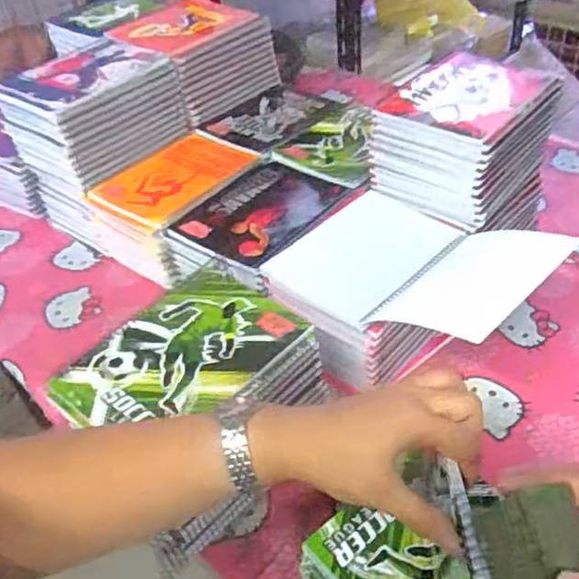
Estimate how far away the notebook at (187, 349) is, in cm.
56.7
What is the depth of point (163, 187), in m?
0.845
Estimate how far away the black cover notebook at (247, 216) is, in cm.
78.8
